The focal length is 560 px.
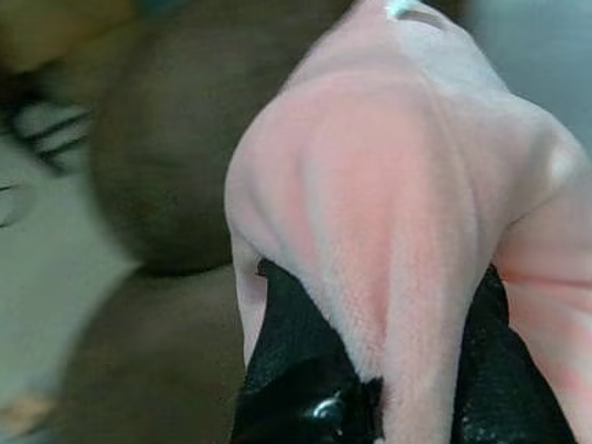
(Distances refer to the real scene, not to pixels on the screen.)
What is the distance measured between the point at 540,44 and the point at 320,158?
41.4 cm

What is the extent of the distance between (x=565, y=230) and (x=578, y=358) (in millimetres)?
23

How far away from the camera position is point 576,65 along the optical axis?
390 mm

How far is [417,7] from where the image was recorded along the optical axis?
146 millimetres

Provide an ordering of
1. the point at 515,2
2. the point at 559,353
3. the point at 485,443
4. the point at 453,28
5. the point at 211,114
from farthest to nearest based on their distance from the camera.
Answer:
the point at 211,114
the point at 515,2
the point at 453,28
the point at 559,353
the point at 485,443

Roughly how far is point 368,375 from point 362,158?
25 mm

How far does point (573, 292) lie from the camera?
4.21 inches

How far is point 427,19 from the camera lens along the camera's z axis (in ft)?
0.464

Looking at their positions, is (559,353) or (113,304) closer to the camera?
(559,353)

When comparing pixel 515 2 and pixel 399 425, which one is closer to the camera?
pixel 399 425

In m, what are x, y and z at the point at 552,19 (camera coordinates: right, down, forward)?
(0.200, -0.157, 0.417)

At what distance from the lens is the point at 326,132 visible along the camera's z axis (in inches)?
2.72

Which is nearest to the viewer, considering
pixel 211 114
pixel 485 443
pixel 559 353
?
pixel 485 443

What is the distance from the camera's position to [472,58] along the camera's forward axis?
0.137 metres

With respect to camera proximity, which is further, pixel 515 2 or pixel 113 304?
pixel 113 304

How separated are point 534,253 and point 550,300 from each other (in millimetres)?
11

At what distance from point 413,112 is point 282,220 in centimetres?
2.2

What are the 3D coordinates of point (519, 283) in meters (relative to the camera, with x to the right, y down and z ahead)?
(0.045, 0.012, 0.109)

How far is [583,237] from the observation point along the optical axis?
0.102m

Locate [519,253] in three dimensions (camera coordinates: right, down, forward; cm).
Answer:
(4.3, 0.6, 10.4)

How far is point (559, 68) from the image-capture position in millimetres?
398

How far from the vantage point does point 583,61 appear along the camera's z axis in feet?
1.274
